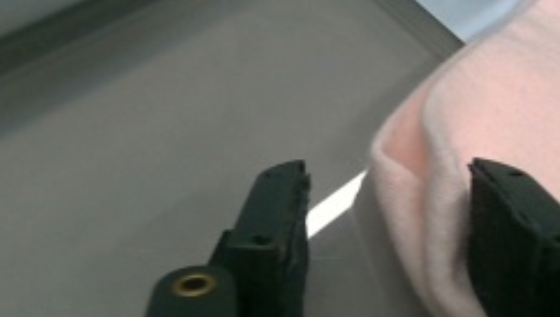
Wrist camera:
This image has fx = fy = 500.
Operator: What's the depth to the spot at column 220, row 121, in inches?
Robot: Its depth is about 5 inches.
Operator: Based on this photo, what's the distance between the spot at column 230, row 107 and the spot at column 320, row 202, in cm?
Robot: Approximately 4 centimeters.
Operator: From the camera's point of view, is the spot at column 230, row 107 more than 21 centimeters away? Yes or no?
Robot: no
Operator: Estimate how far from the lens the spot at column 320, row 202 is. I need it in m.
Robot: Looks like 0.12 meters.
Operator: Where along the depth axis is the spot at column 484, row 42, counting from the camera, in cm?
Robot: Roughly 12 centimeters from the viewpoint.
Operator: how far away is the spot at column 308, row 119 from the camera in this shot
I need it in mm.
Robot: I'd estimate 135 millimeters.
